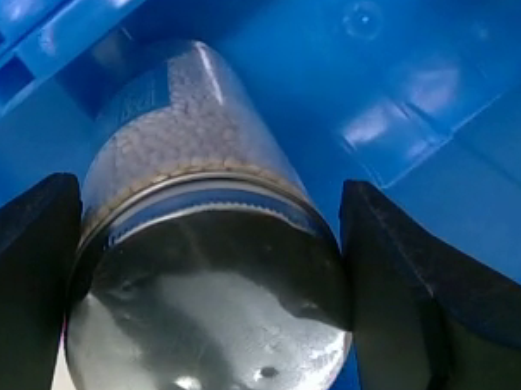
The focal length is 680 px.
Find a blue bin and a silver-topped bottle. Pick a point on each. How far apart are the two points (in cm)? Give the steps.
Blue bin: pixel (420, 114), depth ≈ 28.4 cm
Silver-topped bottle: pixel (204, 270), depth ≈ 11.5 cm
Offset in the image plane ≈ 8.7 cm
Depth offset = 28.4 - 11.5 = 16.9 cm
Straight-line distance = √(offset in the image plane² + depth offset²) = √(8.7² + 16.9²) = 19.0 cm
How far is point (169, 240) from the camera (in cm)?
11.4
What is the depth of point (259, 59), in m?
0.274
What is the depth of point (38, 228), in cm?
11.8
